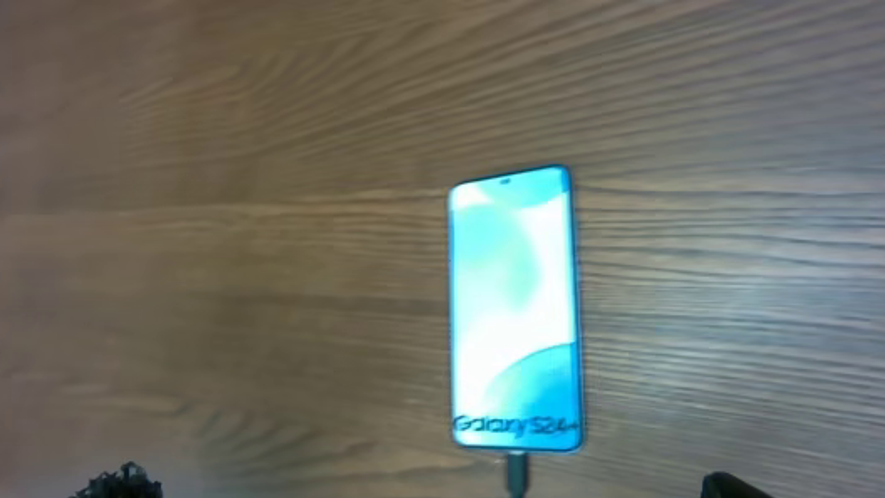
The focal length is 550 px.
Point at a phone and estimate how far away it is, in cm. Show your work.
Location: (513, 267)
Endpoints: (507, 173), (519, 449)
Size in the image = √((519 − 507)² + (449 − 173)²) = 276 px
Actual size ≈ 15.8 cm
Distance from the camera = focal length × actual size ÷ size in the image = 550 × 15.8 ÷ 276 = 31.5 cm
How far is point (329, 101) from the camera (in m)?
0.403
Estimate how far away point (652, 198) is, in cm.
28.9
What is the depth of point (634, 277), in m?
0.288
